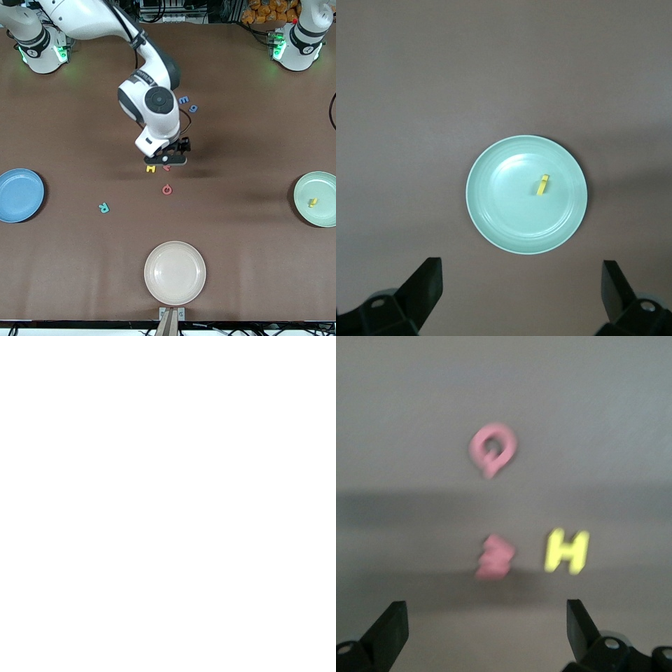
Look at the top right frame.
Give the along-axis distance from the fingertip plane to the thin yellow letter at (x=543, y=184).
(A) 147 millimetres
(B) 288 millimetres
(B) 288 millimetres
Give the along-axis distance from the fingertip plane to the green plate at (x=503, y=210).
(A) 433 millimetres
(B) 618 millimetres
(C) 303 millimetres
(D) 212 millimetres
(C) 303 millimetres
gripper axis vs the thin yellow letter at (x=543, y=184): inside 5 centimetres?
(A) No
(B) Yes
(B) Yes
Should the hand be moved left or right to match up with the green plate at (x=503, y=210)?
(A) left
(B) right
(A) left
